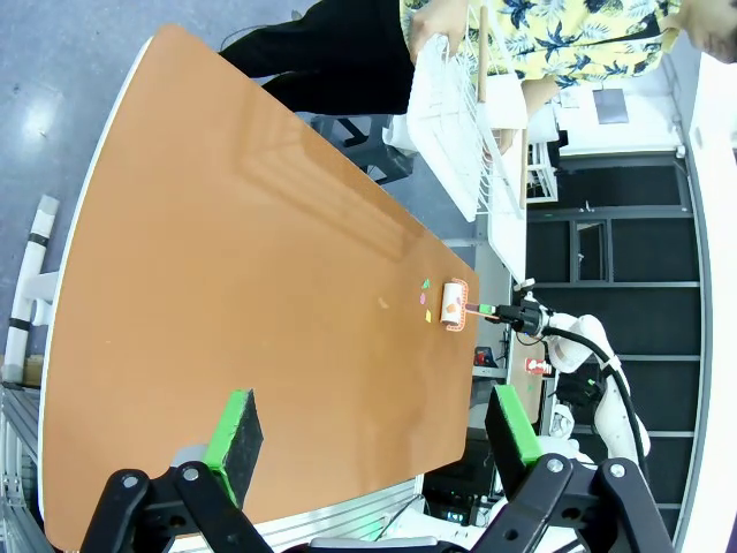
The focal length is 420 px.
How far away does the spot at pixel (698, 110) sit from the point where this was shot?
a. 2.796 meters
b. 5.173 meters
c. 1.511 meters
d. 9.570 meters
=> a. 2.796 meters
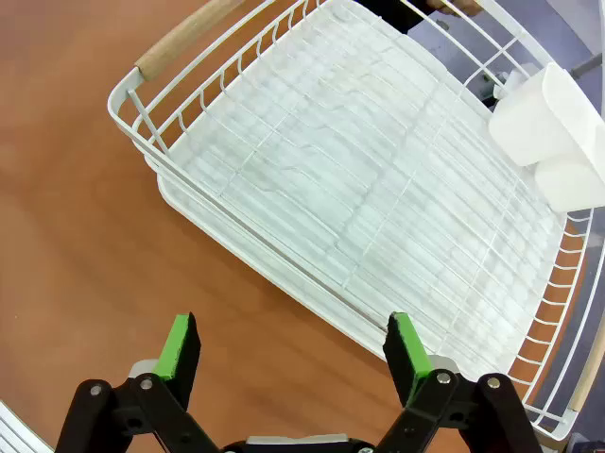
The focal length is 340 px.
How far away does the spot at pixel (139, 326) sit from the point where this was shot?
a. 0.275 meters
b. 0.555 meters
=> a. 0.275 meters
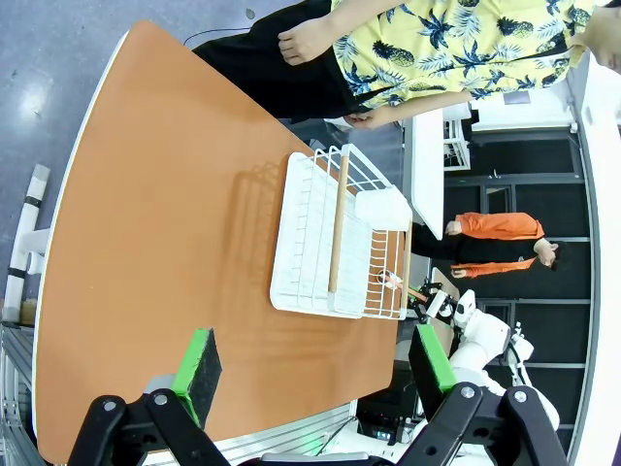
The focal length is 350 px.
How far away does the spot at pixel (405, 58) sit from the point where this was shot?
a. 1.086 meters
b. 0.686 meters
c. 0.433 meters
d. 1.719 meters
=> b. 0.686 meters
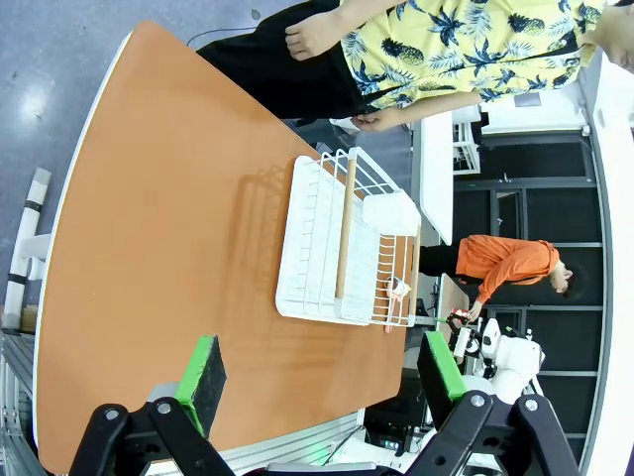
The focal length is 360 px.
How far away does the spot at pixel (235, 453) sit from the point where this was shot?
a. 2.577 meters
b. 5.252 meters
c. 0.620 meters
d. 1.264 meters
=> c. 0.620 meters
